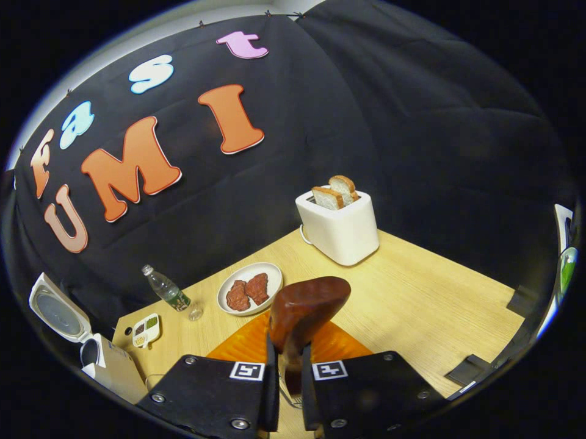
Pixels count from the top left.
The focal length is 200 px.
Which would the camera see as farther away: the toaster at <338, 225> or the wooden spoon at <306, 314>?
That would be the toaster.
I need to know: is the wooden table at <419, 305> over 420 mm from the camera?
Nope
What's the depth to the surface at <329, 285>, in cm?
I'd estimate 8.0 cm.
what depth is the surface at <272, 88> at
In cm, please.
Somewhere near 58.3 cm.
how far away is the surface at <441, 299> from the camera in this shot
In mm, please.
256 mm from the camera.
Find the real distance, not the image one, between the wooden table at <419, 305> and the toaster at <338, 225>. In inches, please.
My estimate is 9.7 in.
